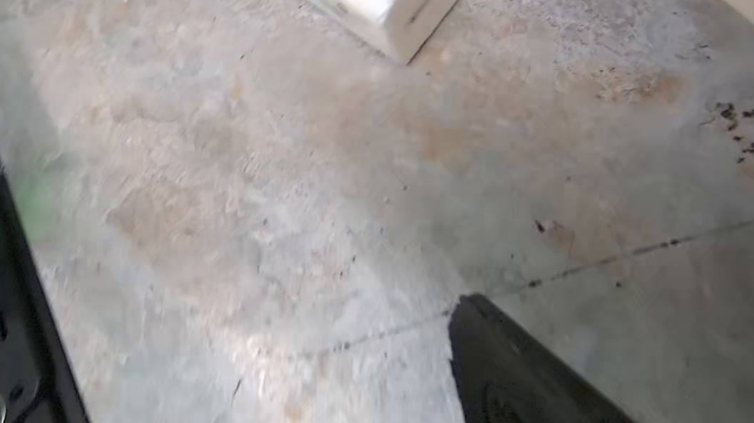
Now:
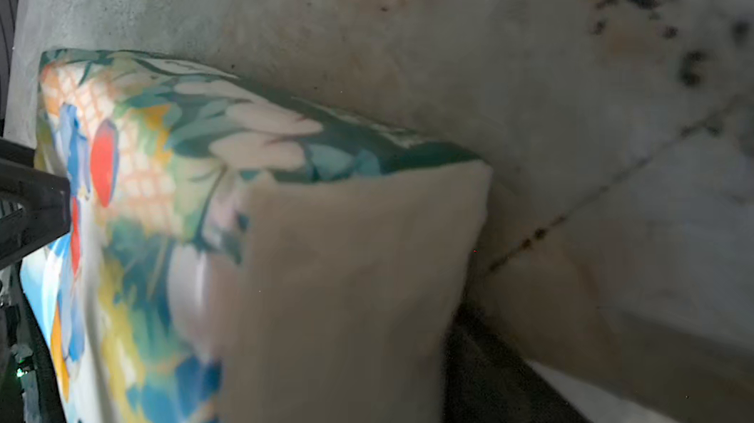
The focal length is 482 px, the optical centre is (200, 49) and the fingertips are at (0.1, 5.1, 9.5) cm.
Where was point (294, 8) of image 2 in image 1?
[513, 63]
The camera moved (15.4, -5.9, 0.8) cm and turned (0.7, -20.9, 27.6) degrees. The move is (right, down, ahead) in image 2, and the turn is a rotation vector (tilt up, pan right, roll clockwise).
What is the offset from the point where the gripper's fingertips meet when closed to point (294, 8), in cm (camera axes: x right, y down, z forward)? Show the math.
Match in image 1: (513, 63)
Lens distortion: small
Without the rotation = (513, 63) rotated by (-0.7, 20.9, -27.6) degrees = (805, -184)
Shift in x = 805 - 294 = 511 px
Pixels from centre = 805 - 200 = 605 px
Depth = (focal length * move right - pixels from centre * move ahead) / shift = (482 * 15.4 - 605 * 0.8) / 511 = (7422.8 - 484) / 511 = 6938.8 / 511 = 13.6 cm
Right of the camera = (x - centre x) * depth / focal length = (294 - 200) * 13.6 / 482 = 2.7 cm
Down from the camera = (y - centre y) * depth / focal length = (8 - 49) * 13.6 / 482 = -1.2 cm
Offset = (right, down, depth) - fingertips = (2.7, -1.2, 13.6) - (0.1, 5.1, 9.5) = (2.6, -6.3, 4.1) cm
Would the fingertips close on that exact spot? no
